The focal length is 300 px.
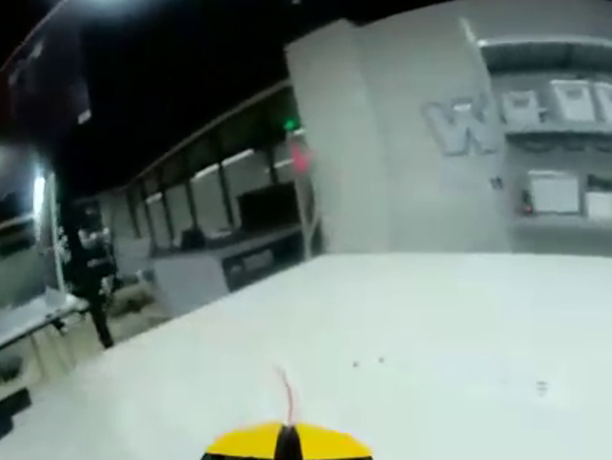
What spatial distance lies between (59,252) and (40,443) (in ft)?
1.099

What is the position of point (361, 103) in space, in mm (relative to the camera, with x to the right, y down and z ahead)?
(484, -1091, 2427)

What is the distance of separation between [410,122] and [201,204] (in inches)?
122.56

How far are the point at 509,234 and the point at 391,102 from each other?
57.94 inches

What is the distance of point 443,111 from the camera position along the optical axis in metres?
2.246

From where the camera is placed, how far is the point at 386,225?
8.160ft

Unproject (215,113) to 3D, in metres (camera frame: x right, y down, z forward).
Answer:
(-1.189, -1.646, 3.870)

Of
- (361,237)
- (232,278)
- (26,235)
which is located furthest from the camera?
(26,235)

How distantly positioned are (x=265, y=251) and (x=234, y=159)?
77.13 inches

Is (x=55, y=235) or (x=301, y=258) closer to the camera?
(x=55, y=235)

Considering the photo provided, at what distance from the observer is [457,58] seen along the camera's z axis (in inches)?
81.44

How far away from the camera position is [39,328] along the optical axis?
36.2 centimetres

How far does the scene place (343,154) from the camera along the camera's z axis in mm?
2585

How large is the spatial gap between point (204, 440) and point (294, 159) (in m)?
2.633

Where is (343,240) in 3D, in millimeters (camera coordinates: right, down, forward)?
(332, 85, 2704)

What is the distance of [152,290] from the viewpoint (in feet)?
9.249

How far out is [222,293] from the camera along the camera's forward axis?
7.024ft

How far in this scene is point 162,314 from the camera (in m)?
2.852

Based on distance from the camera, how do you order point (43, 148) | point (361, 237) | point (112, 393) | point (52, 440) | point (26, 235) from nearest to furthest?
point (52, 440), point (112, 393), point (43, 148), point (361, 237), point (26, 235)

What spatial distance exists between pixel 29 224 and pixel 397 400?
524.3 cm

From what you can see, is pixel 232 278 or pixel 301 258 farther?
pixel 301 258

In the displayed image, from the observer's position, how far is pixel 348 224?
2.653 metres
